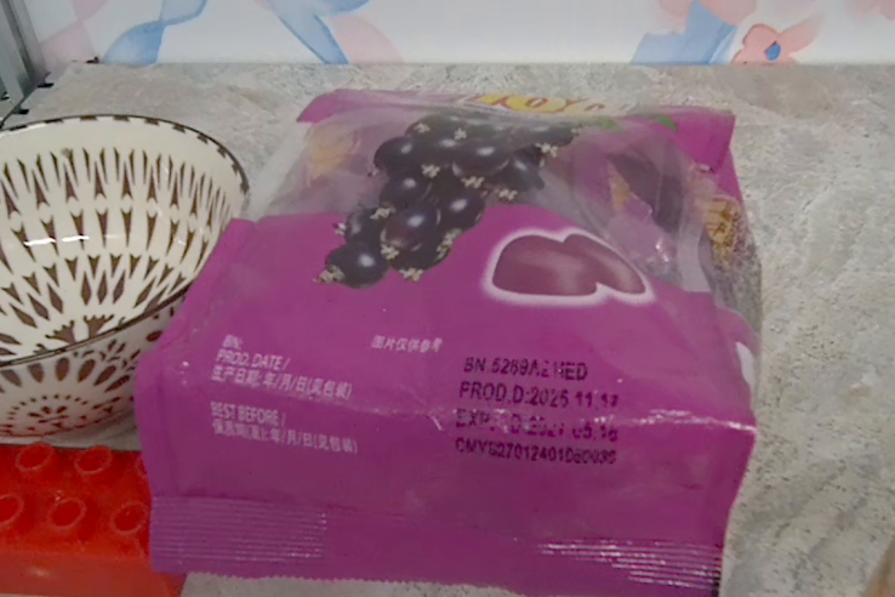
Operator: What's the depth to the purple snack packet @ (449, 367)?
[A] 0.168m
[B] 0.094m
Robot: A
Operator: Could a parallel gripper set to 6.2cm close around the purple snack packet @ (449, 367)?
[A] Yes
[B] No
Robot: B
